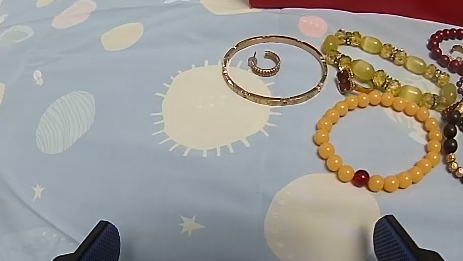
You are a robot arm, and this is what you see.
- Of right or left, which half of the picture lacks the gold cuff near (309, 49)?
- left
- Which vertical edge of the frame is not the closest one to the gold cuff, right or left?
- left
